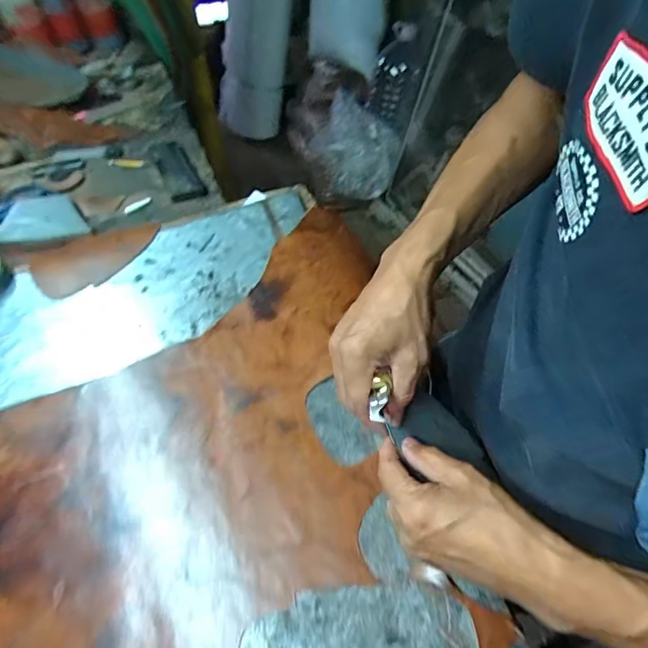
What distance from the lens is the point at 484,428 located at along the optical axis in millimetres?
394

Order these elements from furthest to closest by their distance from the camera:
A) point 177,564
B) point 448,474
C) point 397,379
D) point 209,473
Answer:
point 209,473, point 177,564, point 397,379, point 448,474

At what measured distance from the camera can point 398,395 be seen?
0.33 meters

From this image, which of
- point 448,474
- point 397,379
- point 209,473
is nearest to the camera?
point 448,474

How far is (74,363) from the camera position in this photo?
0.48 meters

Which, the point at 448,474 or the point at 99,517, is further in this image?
the point at 99,517

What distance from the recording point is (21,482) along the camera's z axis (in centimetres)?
40.8

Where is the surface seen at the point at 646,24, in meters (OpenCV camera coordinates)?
(0.147, -0.136, 0.195)

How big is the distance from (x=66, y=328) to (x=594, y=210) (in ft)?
1.75

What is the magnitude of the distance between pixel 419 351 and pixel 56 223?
549 millimetres

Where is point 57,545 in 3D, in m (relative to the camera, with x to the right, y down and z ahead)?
(-0.232, 0.193, 0.373)

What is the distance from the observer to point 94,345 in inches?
19.46

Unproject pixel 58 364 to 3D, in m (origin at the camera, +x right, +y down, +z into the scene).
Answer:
(-0.298, 0.046, 0.479)

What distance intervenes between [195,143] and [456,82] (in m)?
1.31

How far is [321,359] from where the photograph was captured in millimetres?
465

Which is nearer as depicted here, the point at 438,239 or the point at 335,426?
the point at 438,239

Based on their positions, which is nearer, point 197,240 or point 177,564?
point 177,564

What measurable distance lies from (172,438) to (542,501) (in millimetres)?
339

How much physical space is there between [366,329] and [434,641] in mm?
253

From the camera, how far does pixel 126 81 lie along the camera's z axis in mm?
879

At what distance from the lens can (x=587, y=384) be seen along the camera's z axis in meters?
0.27

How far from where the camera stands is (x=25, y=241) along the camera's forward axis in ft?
1.93

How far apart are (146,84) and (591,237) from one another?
0.92 metres
